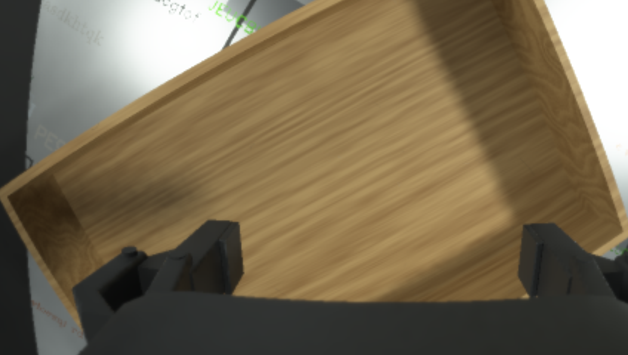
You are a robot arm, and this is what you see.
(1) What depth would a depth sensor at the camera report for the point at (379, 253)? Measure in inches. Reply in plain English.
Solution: Judging by eye, the point at (379, 253) is 11.5 inches from the camera.
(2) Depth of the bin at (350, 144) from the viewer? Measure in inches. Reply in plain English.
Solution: In camera coordinates, the bin at (350, 144) has a depth of 10.9 inches.
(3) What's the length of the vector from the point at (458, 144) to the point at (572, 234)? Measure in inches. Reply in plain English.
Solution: The point at (458, 144) and the point at (572, 234) sit about 3.5 inches from each other.
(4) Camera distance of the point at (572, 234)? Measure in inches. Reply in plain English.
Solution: From where the picture was taken, the point at (572, 234) is about 10.4 inches away.
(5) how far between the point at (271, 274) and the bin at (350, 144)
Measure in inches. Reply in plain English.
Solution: The real-world distance between the point at (271, 274) and the bin at (350, 144) is approximately 3.7 inches.
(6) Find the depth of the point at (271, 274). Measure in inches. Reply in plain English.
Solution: From the viewpoint of this photo, the point at (271, 274) is 11.7 inches away.
